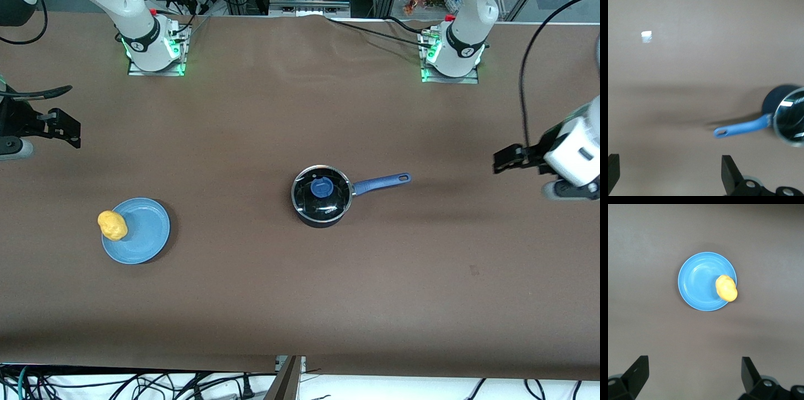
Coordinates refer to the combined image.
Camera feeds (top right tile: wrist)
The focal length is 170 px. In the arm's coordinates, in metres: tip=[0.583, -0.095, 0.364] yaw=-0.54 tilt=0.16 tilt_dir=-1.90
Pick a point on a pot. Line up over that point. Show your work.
Pot: at (772, 100)
Going straight down, the gripper lands at: (674, 83)
Gap right in the image ≈ 0.286 m
Gap up in the image ≈ -0.051 m
Image right, in the arm's axes = (cos(yaw), sin(yaw)) = (cos(-0.54), sin(-0.54)) = (0.858, -0.514)
Image up, in the arm's axes = (-sin(yaw), cos(yaw)) = (0.514, 0.858)
Move = gap right * image right + gap up * image up = 0.286 * (0.858, -0.514) + (-0.051) * (0.514, 0.858) = (0.219, -0.191) m
Target = tip + move = (0.583, -0.095) + (0.219, -0.191) = (0.802, -0.286) m
Distance to move = sqrt(0.219^2 + (-0.191)^2) = 0.291 m
Lined up before moving (within 0.02 m)? 0.291 >= 0.02, so no
